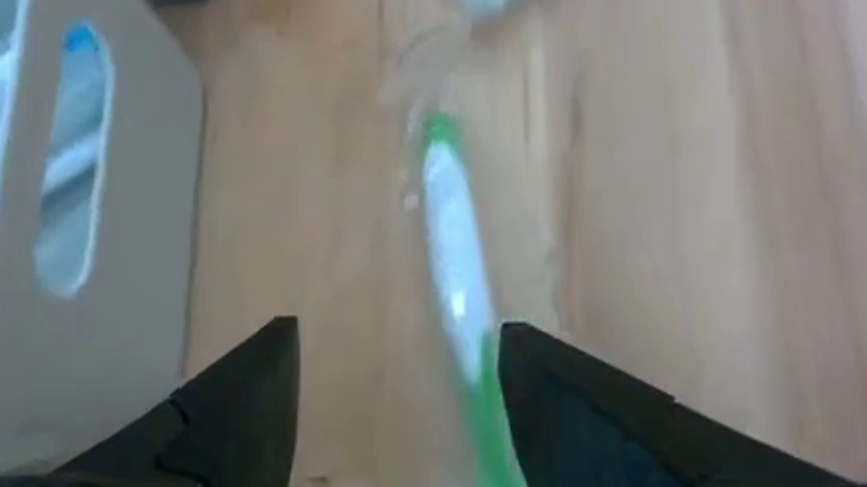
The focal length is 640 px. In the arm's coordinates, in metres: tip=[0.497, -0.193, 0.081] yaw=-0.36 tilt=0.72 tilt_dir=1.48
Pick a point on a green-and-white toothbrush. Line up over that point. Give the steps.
Green-and-white toothbrush: pixel (466, 328)
Going straight down, the gripper lands at: (433, 380)
Offset right in the image ~ 0.008 m
Offset up in the image ~ 0.013 m
Image right, in the arm's axes = (cos(yaw), sin(yaw)) = (cos(-0.36), sin(-0.36)) = (0.936, -0.352)
Image up, in the arm's axes = (-sin(yaw), cos(yaw)) = (0.352, 0.936)
Move = offset right * image right + offset up * image up = 0.008 * (0.936, -0.352) + 0.013 * (0.352, 0.936) = (0.012, 0.009) m
Goal = tip + move = (0.497, -0.193) + (0.012, 0.009) = (0.509, -0.184) m
Length of the move = sqrt(0.012**2 + 0.009**2) = 0.015 m
Already lined up (within 0.02 m)? 0.015 < 0.02, so yes
